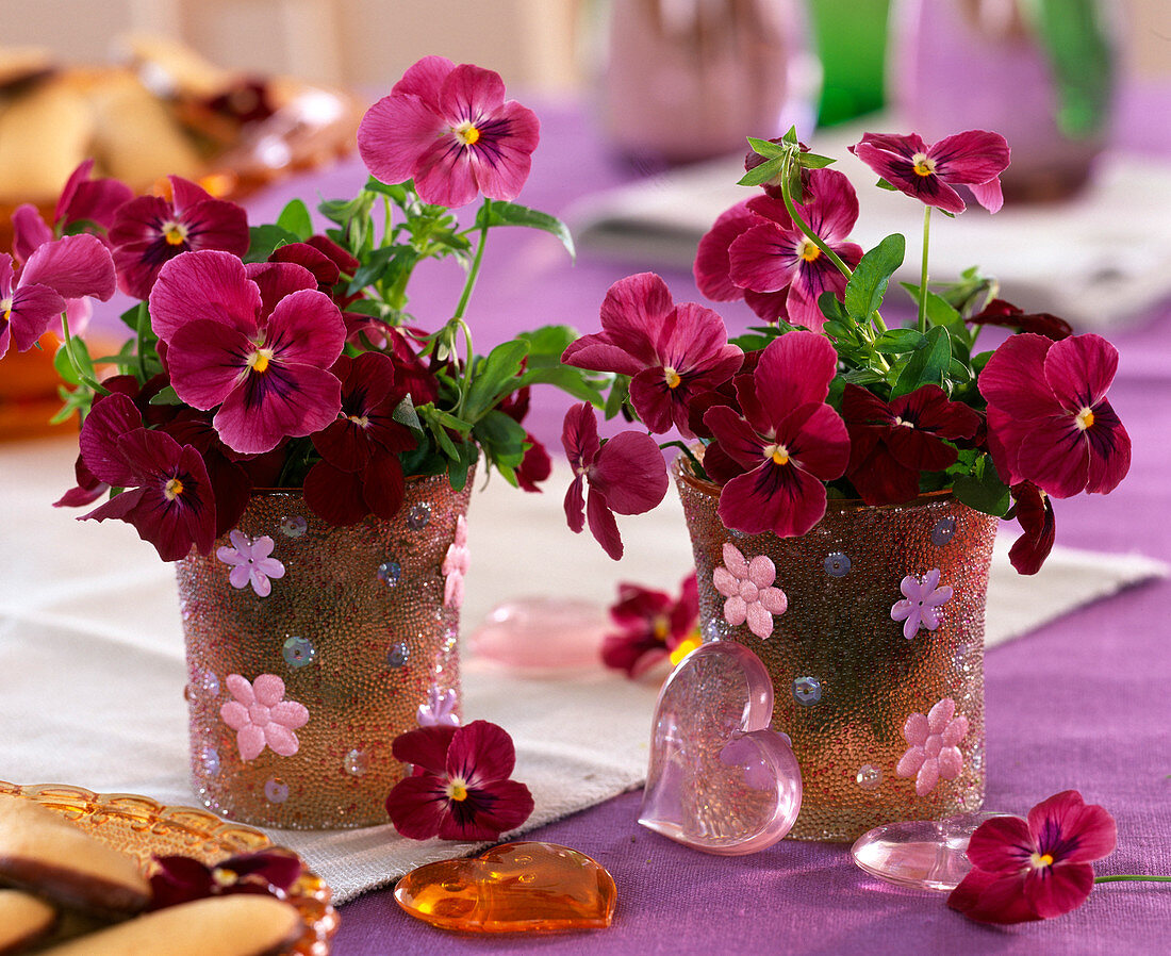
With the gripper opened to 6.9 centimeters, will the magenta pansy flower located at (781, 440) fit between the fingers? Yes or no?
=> yes
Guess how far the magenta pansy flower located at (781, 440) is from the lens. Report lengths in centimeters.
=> approximately 49.5 centimeters
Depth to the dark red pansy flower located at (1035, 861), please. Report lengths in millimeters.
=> approximately 500 millimeters
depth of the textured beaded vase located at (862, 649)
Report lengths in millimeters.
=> approximately 533 millimeters
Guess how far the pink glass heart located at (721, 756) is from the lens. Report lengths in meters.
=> approximately 0.532 meters
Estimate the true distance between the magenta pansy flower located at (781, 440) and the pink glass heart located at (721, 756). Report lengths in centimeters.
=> approximately 8.1 centimeters
